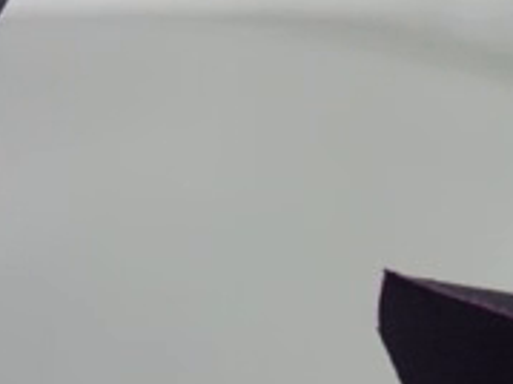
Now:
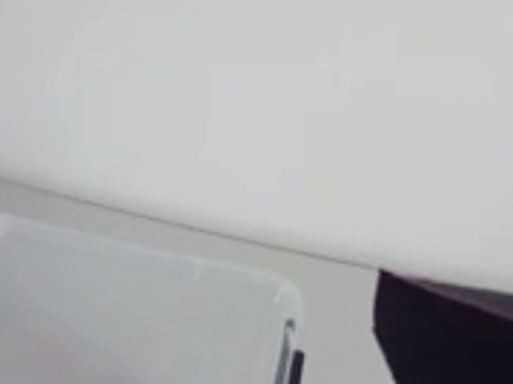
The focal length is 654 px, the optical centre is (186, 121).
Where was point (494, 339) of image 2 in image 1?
on the gripper
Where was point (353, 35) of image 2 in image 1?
out of view
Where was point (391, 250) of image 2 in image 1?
out of view
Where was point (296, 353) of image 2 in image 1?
out of view
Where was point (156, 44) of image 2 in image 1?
out of view
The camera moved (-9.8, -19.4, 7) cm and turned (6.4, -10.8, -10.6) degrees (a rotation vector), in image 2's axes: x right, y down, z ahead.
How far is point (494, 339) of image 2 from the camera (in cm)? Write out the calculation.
Same point in image 1: it moves with the camera, so can't triangulate
Depth ~ 7.9 cm
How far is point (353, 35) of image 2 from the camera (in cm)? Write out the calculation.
Same point in image 1: out of view, so can't triangulate
Depth ~ 60.8 cm
